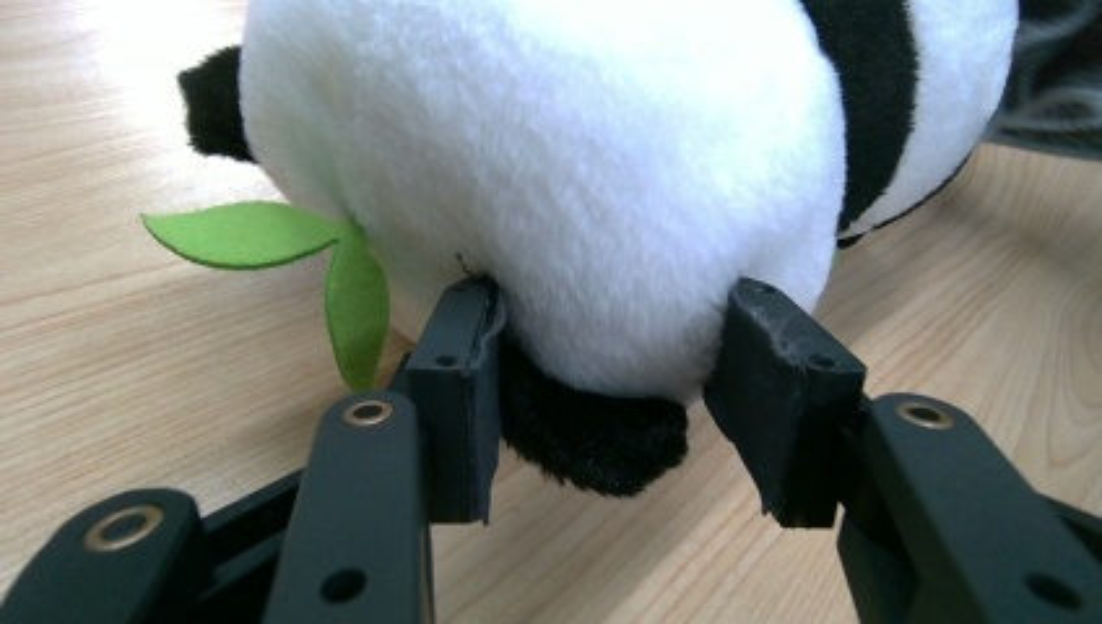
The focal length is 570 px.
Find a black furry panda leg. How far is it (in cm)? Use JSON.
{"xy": [601, 440], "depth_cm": 10.4}
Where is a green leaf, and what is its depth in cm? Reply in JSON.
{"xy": [357, 302], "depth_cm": 10.8}
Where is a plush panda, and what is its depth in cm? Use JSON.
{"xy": [614, 152], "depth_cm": 9.4}
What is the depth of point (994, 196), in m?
0.320
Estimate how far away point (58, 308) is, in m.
0.146
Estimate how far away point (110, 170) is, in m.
0.178
